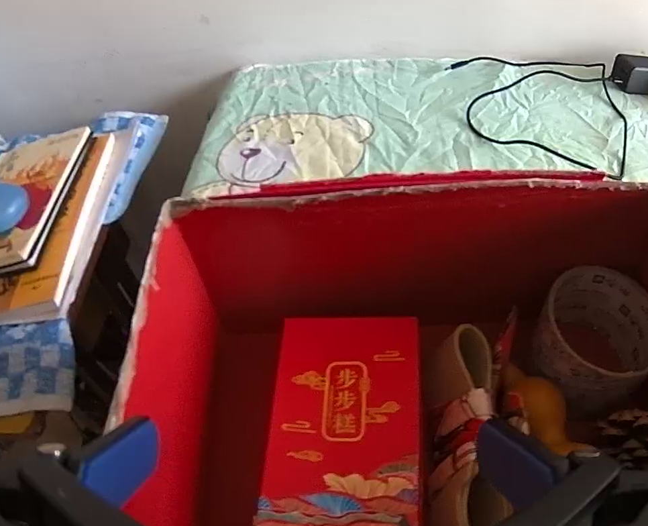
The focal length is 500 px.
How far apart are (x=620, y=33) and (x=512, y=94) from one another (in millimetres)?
208

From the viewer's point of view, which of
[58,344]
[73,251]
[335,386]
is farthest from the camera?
[73,251]

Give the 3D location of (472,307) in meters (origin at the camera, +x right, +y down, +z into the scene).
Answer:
(0.098, 0.029, 0.320)

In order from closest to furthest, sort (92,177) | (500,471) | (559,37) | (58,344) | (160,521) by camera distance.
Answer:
(500,471) → (160,521) → (58,344) → (92,177) → (559,37)

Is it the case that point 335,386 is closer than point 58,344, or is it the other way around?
point 335,386

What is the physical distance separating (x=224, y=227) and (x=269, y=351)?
109mm

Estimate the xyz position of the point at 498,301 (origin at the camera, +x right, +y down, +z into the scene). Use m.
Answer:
(0.115, 0.024, 0.315)

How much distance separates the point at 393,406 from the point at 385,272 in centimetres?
7.9

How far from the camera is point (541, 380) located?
0.874ft

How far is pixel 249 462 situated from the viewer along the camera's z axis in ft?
0.937

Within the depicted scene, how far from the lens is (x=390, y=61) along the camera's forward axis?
0.591 m

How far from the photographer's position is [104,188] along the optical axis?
493 millimetres

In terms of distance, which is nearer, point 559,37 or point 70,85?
point 559,37

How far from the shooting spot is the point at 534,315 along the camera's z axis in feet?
1.066

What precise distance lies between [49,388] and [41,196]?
20.9 centimetres

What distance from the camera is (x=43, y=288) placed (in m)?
0.394

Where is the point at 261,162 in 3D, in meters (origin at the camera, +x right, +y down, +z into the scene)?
(-0.061, -0.098, 0.478)

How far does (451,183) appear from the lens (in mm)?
242

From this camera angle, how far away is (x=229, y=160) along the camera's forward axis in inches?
19.08

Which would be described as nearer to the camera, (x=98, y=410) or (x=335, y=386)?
(x=335, y=386)

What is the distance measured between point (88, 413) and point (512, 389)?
48.5 cm

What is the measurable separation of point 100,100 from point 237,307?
1.665 feet

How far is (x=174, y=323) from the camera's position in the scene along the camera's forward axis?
24.6 centimetres
